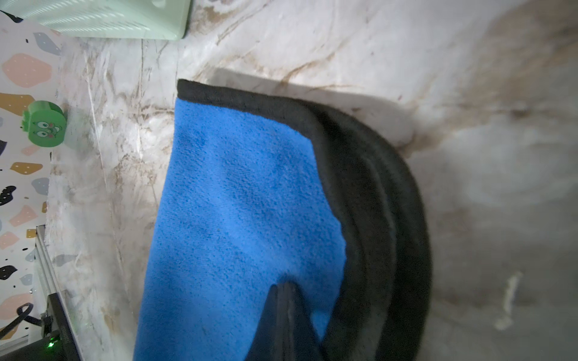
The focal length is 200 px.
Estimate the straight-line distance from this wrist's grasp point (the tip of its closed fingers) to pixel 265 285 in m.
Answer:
0.011

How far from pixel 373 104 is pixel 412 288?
6.5 cm

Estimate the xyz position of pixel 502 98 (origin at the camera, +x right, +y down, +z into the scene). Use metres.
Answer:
(0.065, -0.022, 0.060)

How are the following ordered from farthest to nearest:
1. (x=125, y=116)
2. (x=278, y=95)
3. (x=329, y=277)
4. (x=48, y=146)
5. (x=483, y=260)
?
(x=48, y=146) → (x=125, y=116) → (x=278, y=95) → (x=329, y=277) → (x=483, y=260)

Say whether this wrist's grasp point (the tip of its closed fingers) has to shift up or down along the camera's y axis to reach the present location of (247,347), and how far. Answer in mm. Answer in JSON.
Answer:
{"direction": "down", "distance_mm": 26}

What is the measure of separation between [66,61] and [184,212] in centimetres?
43.0

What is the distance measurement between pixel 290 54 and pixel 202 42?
0.254ft

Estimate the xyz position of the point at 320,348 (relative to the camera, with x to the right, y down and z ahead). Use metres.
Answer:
(0.011, 0.049, 0.063)

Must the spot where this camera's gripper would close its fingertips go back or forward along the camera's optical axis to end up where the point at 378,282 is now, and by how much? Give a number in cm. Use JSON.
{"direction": "back", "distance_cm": 1.9}

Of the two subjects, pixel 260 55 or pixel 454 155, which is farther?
pixel 260 55

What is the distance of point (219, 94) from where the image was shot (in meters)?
0.113

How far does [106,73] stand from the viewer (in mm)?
239

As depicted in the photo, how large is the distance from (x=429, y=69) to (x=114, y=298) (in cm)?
31.4

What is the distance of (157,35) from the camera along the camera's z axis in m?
0.149

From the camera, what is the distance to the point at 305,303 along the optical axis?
0.082 metres

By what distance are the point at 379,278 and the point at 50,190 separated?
595 millimetres

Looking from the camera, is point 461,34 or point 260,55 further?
point 260,55

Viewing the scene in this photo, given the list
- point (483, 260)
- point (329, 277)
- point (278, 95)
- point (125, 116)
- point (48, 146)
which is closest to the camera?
point (483, 260)

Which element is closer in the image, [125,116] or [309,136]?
[309,136]

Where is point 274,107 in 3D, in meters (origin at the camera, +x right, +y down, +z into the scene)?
(-0.005, -0.032, 0.096)

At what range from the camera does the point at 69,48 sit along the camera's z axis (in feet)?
1.094

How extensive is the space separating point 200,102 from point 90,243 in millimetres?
273

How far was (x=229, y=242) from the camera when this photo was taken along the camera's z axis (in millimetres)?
108

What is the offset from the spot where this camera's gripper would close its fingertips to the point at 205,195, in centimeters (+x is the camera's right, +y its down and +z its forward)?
(-4.7, -4.2, 2.2)

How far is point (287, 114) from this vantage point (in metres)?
0.093

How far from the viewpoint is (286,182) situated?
0.094 m

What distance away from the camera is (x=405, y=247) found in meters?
0.073
